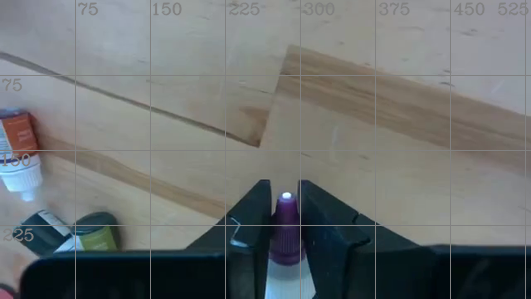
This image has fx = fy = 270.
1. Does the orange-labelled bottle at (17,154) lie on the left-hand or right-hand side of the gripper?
Left.
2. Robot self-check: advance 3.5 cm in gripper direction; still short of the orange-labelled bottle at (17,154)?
No.
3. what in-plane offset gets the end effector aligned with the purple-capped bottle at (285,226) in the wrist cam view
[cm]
Left: 0.3 cm; down: 0.2 cm.
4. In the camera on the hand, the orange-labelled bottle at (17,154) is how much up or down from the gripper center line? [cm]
Up: 0.8 cm.
